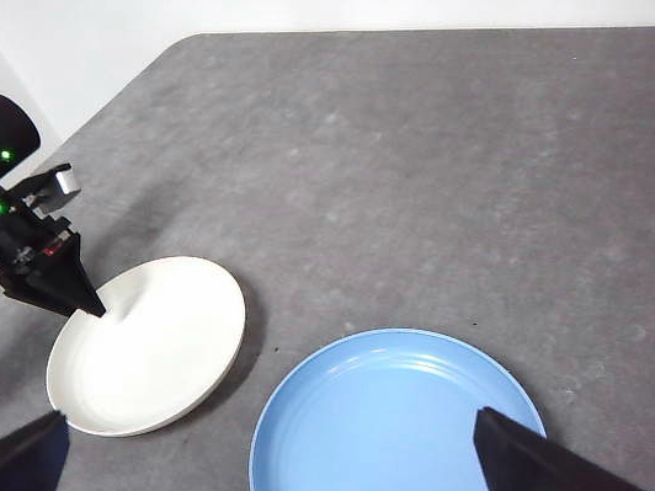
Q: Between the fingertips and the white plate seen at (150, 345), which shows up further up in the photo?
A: The white plate seen at (150, 345) is further up in the photo.
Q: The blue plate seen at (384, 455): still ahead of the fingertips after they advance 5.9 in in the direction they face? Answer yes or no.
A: Yes.
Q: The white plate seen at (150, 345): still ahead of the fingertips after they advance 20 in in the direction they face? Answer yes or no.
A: No.
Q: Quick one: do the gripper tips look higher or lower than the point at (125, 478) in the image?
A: The gripper tips are higher in the image.
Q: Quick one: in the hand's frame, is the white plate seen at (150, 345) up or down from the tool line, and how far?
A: It's 17.1 cm down in the gripper's frame.
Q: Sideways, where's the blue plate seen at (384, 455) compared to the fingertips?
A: About 8.1 cm to the right, I think.
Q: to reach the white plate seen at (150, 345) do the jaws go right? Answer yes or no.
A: No.
